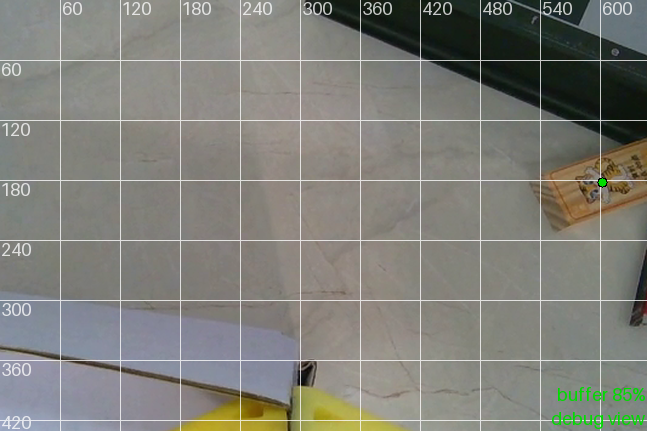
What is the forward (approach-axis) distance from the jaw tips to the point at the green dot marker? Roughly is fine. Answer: 153 mm
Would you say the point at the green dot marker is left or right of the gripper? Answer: right
